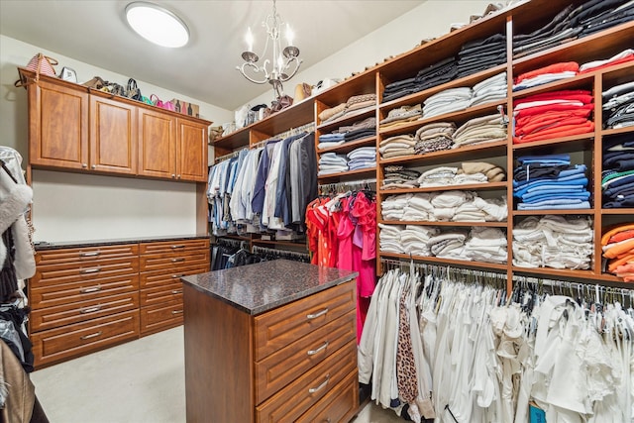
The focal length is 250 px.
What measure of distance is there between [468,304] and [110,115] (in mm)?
3492

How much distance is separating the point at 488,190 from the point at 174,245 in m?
3.02

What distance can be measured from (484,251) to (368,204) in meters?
0.77

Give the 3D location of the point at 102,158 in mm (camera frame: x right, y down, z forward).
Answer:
(-2149, -536, 2488)

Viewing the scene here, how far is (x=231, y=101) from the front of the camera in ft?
11.8

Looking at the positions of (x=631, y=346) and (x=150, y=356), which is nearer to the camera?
(x=631, y=346)

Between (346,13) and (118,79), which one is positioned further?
(118,79)

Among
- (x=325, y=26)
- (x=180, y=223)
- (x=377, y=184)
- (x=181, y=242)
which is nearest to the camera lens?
(x=377, y=184)

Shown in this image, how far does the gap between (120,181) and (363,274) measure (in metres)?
2.97

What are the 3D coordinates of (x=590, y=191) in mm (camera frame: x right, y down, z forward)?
(1356, -98, 1229)

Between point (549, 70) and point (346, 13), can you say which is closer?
point (549, 70)

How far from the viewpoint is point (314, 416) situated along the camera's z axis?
1185mm

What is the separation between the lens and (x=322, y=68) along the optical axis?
8.75 ft

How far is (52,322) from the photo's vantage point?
2115 mm

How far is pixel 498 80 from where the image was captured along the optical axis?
1.38 metres

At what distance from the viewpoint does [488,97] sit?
4.61 ft

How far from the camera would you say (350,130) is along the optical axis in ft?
6.84

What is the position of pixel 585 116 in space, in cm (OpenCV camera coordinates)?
(130, -46, 120)

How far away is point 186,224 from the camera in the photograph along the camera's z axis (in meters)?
3.48

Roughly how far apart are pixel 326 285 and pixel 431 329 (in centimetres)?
75

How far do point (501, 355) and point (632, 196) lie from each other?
89cm

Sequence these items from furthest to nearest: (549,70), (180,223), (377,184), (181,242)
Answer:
(180,223), (181,242), (377,184), (549,70)

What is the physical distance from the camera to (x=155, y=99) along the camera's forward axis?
2.91m
